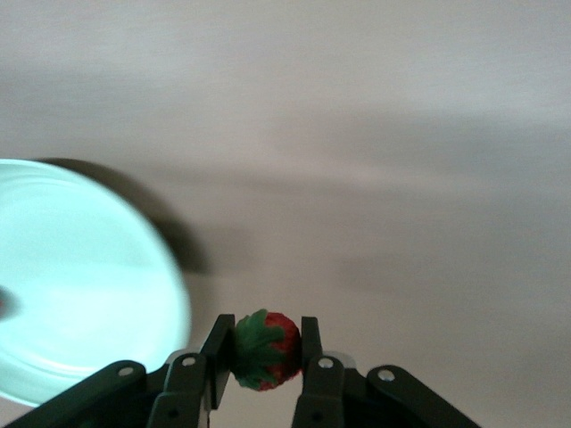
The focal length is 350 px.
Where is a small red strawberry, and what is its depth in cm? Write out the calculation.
Position in the image: (266, 350)
Endpoints: (264, 390), (270, 312)
Size in the image = √((270 − 264)² + (390 − 312)²) = 78 px
Actual size ≈ 3.1 cm
Depth = focal length × actual size ÷ size in the image = 350 × 3.1 ÷ 78 = 13.9 cm
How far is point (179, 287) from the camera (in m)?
0.236
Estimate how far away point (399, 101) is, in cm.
21.6
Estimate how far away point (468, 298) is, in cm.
26.0
